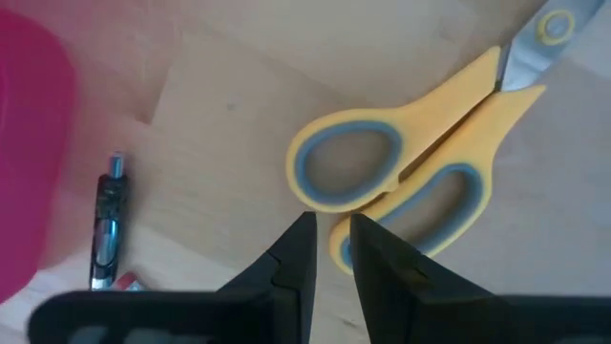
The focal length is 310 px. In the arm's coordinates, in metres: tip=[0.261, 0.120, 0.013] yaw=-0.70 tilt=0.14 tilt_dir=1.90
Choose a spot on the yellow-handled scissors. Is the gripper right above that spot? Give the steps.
Yellow-handled scissors: pixel (491, 94)
Spot straight below the gripper: (336, 202)
Gap right in the image ≈ 0.057 m
Gap up in the image ≈ 0.044 m
Image right, in the arm's axes = (cos(yaw), sin(yaw)) = (cos(-0.70), sin(-0.70)) = (0.765, -0.644)
Image up, in the arm's axes = (-sin(yaw), cos(yaw)) = (0.644, 0.765)
Move = gap right × image right + gap up × image up = 0.057 × (0.765, -0.644) + 0.044 × (0.644, 0.765) = (0.072, -0.003) m
New position = tip + move = (0.261, 0.120) + (0.072, -0.003) = (0.333, 0.117) m
Distance to move = √(0.072² + (-0.003)²) = 0.072 m
Lined up (within 0.02 m)? 0.072 ≥ 0.02, so no
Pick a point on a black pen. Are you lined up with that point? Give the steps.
Black pen: pixel (113, 182)
Spot straight below the gripper: (336, 202)
Gap right in the image ≈ -0.094 m
Gap up in the image ≈ 0.007 m
Image right, in the arm's axes = (cos(yaw), sin(yaw)) = (cos(-0.70), sin(-0.70)) = (0.765, -0.644)
Image up, in the arm's axes = (-sin(yaw), cos(yaw)) = (0.644, 0.765)
Move = gap right × image right + gap up × image up = -0.094 × (0.765, -0.644) + 0.007 × (0.644, 0.765) = (-0.067, 0.066) m
New position = tip + move = (0.261, 0.120) + (-0.067, 0.066) = (0.194, 0.186) m
Distance to move = √((-0.067)² + 0.066²) = 0.094 m
Lined up (within 0.02 m)? 0.094 ≥ 0.02, so no
